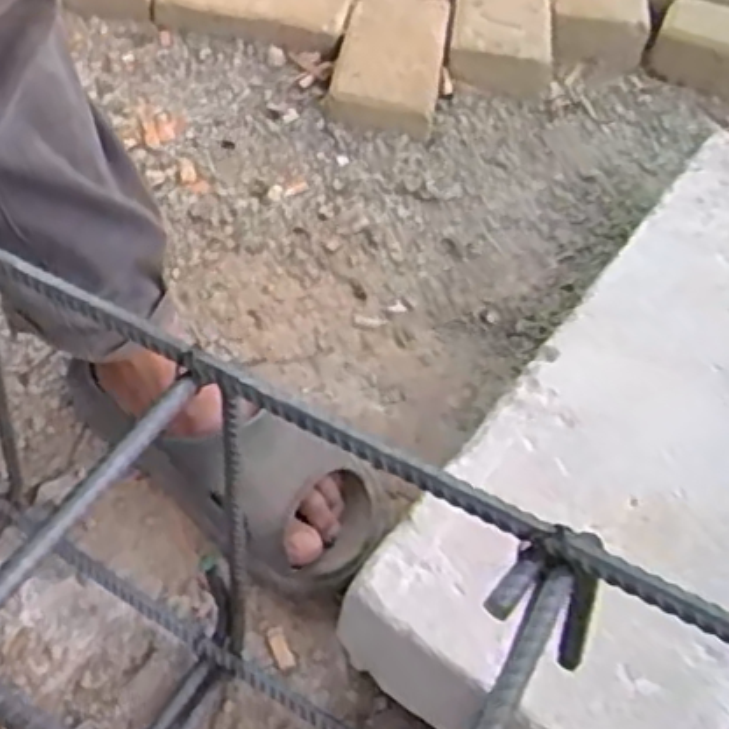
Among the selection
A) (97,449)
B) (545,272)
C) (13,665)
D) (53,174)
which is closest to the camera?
(53,174)

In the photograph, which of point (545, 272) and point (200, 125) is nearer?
point (545, 272)

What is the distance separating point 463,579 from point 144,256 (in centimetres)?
26.5

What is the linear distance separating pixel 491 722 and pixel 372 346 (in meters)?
0.45

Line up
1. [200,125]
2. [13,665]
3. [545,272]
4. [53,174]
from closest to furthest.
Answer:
[53,174]
[13,665]
[545,272]
[200,125]

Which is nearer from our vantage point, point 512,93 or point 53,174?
point 53,174

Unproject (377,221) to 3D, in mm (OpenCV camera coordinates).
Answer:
(11, -126, 870)

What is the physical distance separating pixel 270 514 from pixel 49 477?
6.69 inches

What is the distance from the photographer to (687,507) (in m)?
0.62

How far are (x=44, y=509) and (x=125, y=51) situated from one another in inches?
21.16

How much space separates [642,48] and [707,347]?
1.482 feet

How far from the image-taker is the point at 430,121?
0.91m

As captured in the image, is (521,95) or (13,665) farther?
(521,95)

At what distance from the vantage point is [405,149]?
916 mm

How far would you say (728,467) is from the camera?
2.077 feet

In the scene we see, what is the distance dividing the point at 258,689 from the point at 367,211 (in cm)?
43.4

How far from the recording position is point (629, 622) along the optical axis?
0.55 meters

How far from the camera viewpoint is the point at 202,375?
427 mm

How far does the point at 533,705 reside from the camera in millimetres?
525

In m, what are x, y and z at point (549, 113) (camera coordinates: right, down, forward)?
(0.182, -0.248, 0.973)

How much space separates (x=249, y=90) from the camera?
3.170 feet

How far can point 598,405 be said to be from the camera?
0.66 m

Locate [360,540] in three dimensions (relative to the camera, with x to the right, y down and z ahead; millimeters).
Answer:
(-4, 109, 647)
